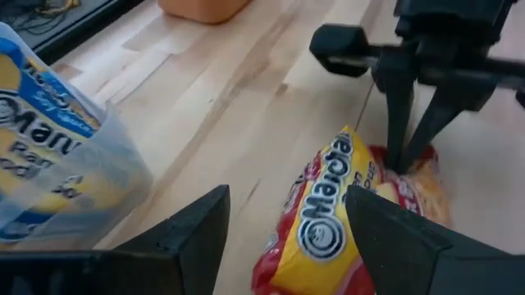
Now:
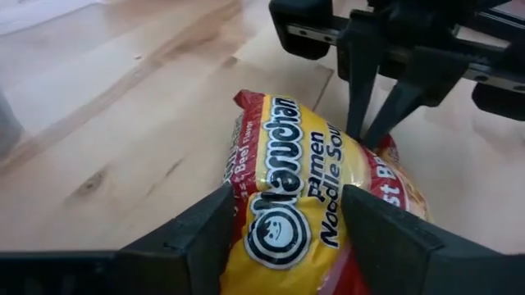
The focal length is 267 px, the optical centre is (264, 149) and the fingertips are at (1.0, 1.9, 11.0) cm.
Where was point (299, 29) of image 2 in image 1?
[339, 59]
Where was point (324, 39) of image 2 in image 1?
[362, 65]
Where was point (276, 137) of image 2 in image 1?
[329, 169]
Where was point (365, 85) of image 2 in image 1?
[402, 107]
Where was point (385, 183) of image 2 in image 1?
[406, 199]
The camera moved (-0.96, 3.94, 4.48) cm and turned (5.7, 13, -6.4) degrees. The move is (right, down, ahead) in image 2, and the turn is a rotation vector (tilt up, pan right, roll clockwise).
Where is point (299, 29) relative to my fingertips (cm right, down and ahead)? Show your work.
Match in image 1: (339, 59)
Lens distortion: small
With the camera's turn undone = (339, 59) rotated by (-5.7, -13, 6.4) degrees = (283, 96)
Parallax in y = 96 - 29 = 67 px
Pixels from centre = 96 - 149 = -53 px
Depth = (focal length × move down - pixels from centre × move ahead) / parallax = (267 × 3.94 - (-53) × 4.48) / 67 = (1051.98 - (-237.44)) / 67 = 1289.42 / 67 = 19.2 cm
Right of the camera = (x - centre x) × depth / focal length = (299 - 264) × 19.2 / 267 = 2.5 cm
Down from the camera = (y - centre y) × depth / focal length = (29 - 149) × 19.2 / 267 = -8.6 cm
From the fingertips = (right, down, depth) - fingertips = (2.5, -8.6, 19.2) - (1.0, 1.9, 11.0) = (1.5, -10.5, 8.2) cm
Between the fingers? no
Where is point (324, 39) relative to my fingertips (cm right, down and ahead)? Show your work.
Match in image 1: (362, 65)
Lens distortion: small
With the camera's turn undone = (362, 65) rotated by (-5.7, -13, 6.4) degrees = (303, 104)
Parallax in y = 104 - 39 = 65 px
Pixels from centre = 104 - 149 = -45 px
Depth = (focal length × move down - pixels from centre × move ahead) / parallax = (267 × 3.94 - (-45) × 4.48) / 65 = (1051.98 - (-201.6)) / 65 = 1253.58 / 65 = 19.3 cm
Right of the camera = (x - centre x) × depth / focal length = (324 - 264) × 19.3 / 267 = 4.3 cm
Down from the camera = (y - centre y) × depth / focal length = (39 - 149) × 19.3 / 267 = -8.0 cm
From the fingertips = (right, down, depth) - fingertips = (4.3, -8.0, 19.3) - (1.0, 1.9, 11.0) = (3.3, -9.9, 8.3) cm
Between the fingers? no
